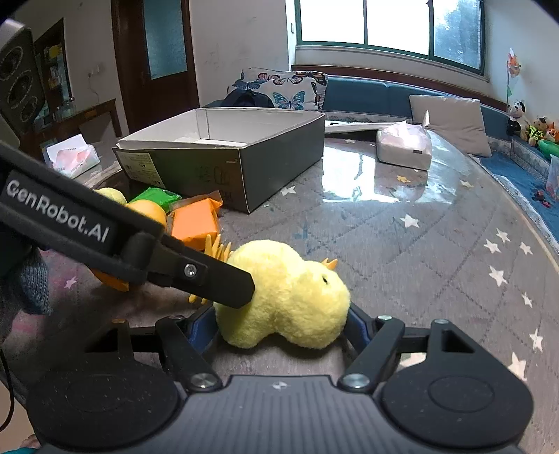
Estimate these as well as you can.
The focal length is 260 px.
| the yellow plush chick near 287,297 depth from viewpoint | 120 mm |
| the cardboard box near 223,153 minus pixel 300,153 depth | -92 mm |
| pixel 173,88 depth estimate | 1913 mm |
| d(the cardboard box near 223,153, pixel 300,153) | 125 mm |
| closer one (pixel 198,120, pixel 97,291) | pixel 97,291 |
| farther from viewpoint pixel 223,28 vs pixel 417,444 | pixel 223,28 |
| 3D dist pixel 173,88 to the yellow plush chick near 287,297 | 2487 mm |
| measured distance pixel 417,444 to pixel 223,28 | 2214 mm |
